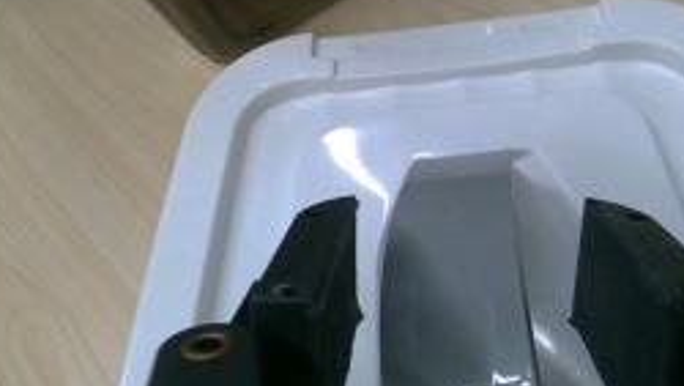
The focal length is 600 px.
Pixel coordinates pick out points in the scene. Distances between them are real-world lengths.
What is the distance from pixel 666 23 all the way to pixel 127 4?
10.32 inches

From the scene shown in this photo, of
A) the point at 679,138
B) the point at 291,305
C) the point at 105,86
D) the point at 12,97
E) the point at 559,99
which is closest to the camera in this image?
the point at 291,305

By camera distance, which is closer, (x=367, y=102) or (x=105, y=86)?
(x=367, y=102)

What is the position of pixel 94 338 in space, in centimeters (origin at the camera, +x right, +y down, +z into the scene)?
(-8.1, 4.8, 20.7)

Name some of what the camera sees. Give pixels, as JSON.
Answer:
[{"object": "raised grey handle", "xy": [447, 335]}]

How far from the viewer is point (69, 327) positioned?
214 millimetres

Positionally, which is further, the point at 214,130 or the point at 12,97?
the point at 12,97

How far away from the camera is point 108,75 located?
0.294 meters

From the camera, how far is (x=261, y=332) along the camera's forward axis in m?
0.073

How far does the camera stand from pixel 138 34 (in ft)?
0.999

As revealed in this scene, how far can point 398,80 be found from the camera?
21.5 cm

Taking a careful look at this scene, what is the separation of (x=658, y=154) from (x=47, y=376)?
0.205 m

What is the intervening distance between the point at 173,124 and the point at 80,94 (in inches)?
2.64

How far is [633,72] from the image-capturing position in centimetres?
18.2

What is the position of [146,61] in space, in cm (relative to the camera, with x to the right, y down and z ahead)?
(-9.0, -6.1, 28.8)

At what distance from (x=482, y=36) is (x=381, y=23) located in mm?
45

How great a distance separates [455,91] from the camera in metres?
0.207

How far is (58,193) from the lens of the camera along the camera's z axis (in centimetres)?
25.8
